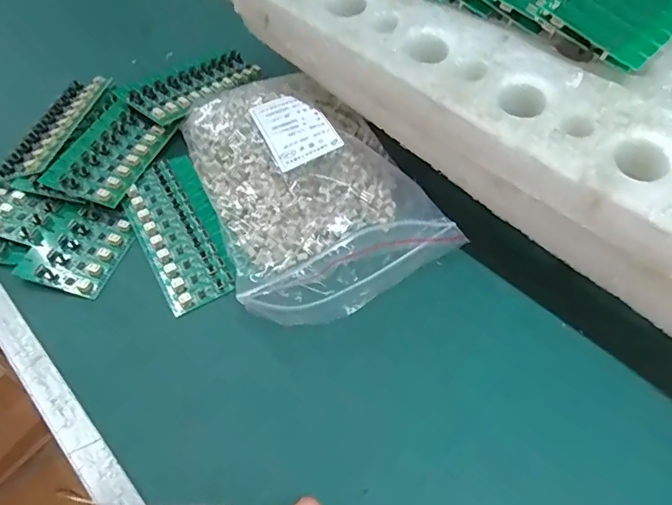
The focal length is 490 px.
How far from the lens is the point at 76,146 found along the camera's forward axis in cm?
40.2

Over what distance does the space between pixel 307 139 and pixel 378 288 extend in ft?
0.414

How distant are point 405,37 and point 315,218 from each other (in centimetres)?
14.0

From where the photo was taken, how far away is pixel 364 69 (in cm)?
31.3

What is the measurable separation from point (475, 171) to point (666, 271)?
0.116 meters

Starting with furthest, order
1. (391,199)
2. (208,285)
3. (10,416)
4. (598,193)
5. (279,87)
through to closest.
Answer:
(10,416) → (279,87) → (391,199) → (208,285) → (598,193)

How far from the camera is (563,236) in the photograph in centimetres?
28.1

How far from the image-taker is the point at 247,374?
1.023ft

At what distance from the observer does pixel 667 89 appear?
10.63 inches

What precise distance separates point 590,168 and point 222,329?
9.37 inches

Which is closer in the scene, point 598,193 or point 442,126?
point 598,193

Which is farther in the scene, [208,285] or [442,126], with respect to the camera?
[208,285]

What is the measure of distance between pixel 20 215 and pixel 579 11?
40.6 cm

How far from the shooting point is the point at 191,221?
0.373 m

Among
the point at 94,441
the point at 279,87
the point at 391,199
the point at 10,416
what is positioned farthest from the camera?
the point at 10,416

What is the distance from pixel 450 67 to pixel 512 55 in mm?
38

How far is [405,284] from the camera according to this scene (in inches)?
12.90

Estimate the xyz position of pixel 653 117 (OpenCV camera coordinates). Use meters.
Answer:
(0.169, -0.071, 0.259)

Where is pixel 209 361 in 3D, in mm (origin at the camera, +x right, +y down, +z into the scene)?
(-82, 71, 316)

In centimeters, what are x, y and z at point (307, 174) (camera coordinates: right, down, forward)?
(-2.2, -6.1, 38.3)

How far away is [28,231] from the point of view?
36.4cm

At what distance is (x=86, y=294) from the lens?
0.343 m

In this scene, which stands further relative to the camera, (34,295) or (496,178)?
(34,295)
